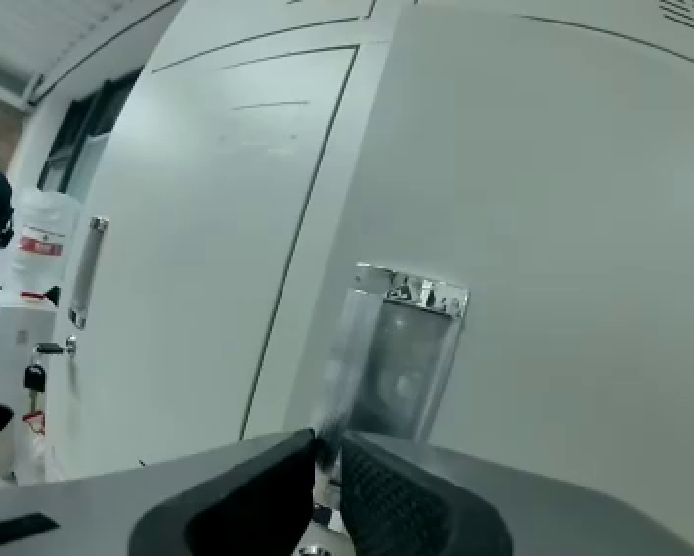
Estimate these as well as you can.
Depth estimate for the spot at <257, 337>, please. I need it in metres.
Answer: 0.154 m
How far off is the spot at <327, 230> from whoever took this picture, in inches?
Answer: 5.9 in
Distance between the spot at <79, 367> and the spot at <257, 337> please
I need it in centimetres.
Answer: 22.4 cm
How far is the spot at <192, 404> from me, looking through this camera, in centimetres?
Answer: 16.1 cm
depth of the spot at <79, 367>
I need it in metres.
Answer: 0.215 m
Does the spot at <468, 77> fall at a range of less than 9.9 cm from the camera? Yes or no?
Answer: No
